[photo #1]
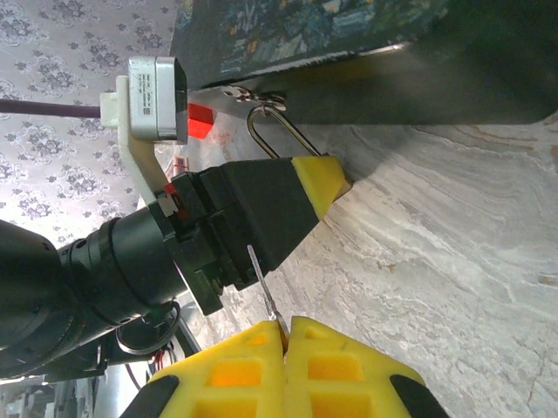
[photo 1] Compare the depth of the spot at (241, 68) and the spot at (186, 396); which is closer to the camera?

The spot at (186, 396)

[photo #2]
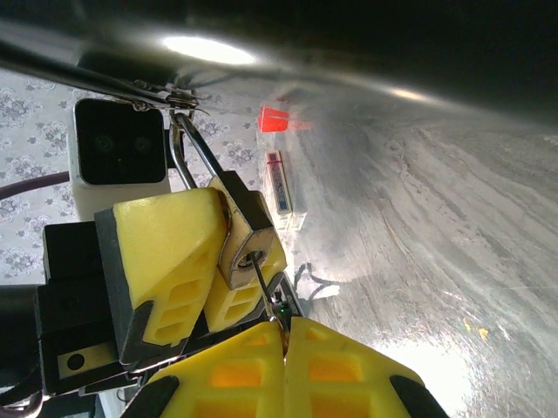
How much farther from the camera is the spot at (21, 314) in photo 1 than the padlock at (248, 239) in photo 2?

4.4 centimetres

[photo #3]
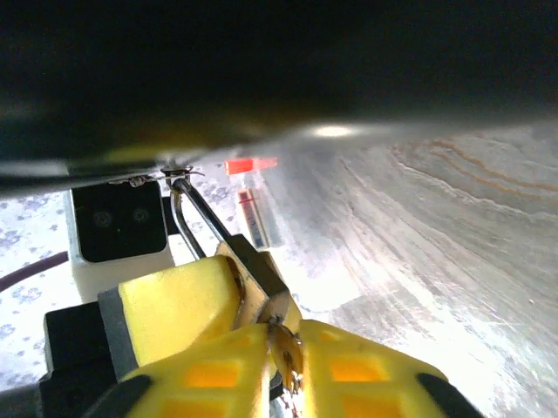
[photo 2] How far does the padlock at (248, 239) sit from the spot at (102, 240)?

About 6.4 centimetres

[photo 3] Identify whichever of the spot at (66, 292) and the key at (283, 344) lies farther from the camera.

The spot at (66, 292)

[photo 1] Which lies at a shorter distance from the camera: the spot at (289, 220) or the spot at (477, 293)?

The spot at (477, 293)

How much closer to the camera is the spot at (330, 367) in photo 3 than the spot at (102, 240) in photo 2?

5.8 centimetres

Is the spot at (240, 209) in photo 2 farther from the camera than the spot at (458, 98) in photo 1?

Nope

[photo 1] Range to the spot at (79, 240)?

About 18.8 centimetres

